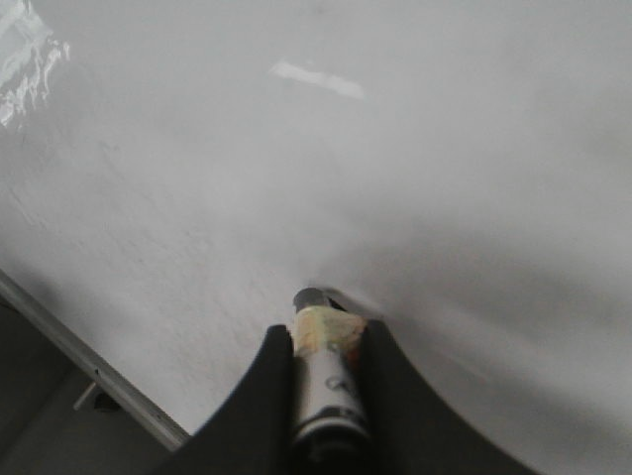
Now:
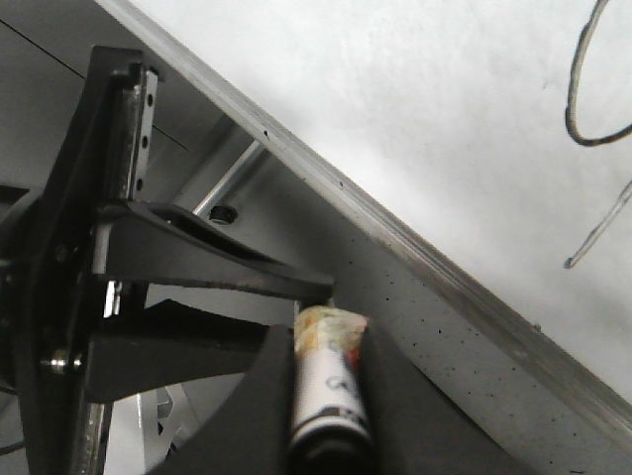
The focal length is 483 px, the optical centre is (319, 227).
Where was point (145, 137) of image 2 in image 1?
moved
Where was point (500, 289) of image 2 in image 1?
out of view
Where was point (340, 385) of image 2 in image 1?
moved
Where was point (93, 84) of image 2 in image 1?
moved
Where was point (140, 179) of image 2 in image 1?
moved
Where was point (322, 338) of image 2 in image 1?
moved
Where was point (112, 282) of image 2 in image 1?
out of view
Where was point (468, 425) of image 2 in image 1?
on the gripper
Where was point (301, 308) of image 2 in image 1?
moved
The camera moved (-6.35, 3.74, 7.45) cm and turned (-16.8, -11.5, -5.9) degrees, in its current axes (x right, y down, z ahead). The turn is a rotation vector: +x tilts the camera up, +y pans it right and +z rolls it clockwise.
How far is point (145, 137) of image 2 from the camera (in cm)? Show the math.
Same point in image 1: it moved, so can't triangulate
Depth ≈ 18.5 cm
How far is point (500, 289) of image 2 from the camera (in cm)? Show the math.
Same point in image 1: out of view, so can't triangulate
Depth ≈ 21.2 cm
